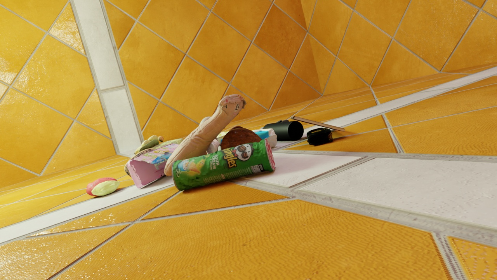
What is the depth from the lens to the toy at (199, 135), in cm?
88.2
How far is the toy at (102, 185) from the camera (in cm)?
105.7
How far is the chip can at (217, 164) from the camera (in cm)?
78.9
